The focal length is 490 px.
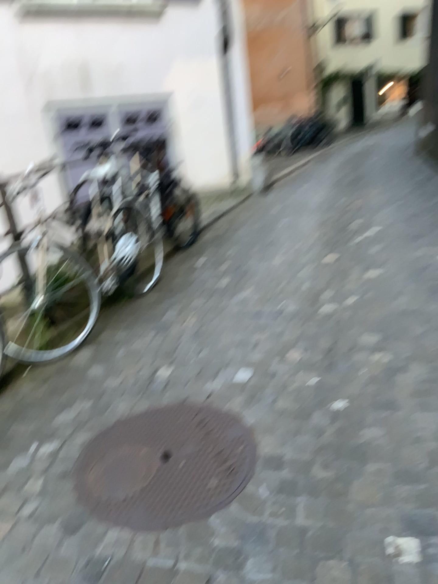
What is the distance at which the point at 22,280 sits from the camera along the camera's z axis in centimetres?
285

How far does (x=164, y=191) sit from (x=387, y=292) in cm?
236

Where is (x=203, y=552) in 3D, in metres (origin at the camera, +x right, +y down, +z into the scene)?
(-0.05, 0.83, 1.51)

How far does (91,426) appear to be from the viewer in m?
2.23

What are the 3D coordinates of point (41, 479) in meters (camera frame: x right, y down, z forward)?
(-0.70, 0.77, 1.93)

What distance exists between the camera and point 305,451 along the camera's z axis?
1900 mm

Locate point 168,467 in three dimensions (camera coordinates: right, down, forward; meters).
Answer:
(-0.19, 0.72, 1.92)

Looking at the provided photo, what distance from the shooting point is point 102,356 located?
9.61 ft

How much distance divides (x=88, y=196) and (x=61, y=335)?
115cm

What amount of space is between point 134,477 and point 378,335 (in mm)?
1570

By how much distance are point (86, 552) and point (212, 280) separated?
258 cm

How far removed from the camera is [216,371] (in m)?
2.57

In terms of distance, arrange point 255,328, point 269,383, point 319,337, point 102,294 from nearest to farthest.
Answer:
point 269,383, point 319,337, point 255,328, point 102,294

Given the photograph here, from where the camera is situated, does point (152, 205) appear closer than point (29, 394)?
No

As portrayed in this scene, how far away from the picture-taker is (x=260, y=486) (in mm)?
1760

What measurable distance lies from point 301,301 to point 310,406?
48.8 inches

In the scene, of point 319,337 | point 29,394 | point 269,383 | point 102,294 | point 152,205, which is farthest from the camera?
point 152,205

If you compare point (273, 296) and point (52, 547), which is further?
point (273, 296)

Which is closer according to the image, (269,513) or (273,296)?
(269,513)

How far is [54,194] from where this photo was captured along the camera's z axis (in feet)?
9.40

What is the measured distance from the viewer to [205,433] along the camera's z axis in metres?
2.10

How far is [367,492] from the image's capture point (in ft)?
5.44

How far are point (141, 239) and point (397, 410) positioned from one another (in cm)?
232
